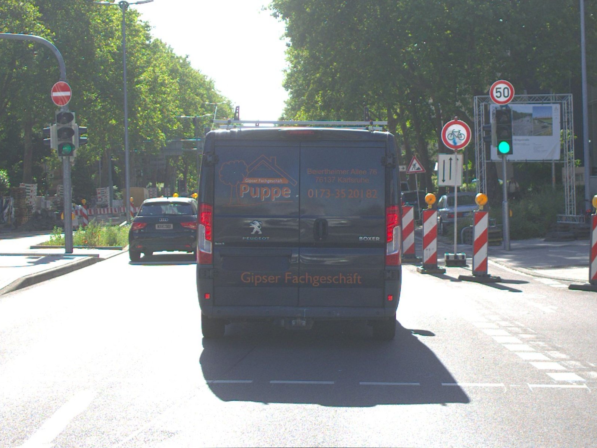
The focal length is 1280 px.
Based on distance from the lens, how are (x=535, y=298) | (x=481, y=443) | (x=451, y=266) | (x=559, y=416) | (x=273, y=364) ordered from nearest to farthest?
(x=481, y=443) < (x=559, y=416) < (x=273, y=364) < (x=535, y=298) < (x=451, y=266)

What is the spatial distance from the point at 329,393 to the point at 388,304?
2298 millimetres

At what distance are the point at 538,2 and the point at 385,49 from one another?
19.4ft

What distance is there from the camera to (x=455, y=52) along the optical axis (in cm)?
4960

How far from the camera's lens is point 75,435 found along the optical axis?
823 cm

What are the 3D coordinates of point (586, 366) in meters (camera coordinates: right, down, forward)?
(2.63, 1.29, 11.66)

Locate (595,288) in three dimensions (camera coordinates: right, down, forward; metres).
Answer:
(4.64, 1.00, 19.93)

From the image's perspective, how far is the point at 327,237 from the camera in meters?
12.0

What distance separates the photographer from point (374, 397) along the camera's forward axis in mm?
9807

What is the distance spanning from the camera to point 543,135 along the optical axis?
34516 mm

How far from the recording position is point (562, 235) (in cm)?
3428

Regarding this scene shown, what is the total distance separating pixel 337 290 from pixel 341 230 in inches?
23.3

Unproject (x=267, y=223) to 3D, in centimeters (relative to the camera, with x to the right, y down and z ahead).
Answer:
(-30, 0, 1208)

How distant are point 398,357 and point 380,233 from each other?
1232mm

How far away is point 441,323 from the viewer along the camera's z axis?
15321mm

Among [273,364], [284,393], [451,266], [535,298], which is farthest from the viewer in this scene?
[451,266]

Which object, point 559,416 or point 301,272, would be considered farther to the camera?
point 301,272

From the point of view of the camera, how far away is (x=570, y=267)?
81.5 ft

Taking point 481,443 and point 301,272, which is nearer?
point 481,443

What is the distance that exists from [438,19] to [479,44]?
7661 mm

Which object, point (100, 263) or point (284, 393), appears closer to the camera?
point (284, 393)

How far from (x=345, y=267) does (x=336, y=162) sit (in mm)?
993

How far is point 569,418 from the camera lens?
8965mm
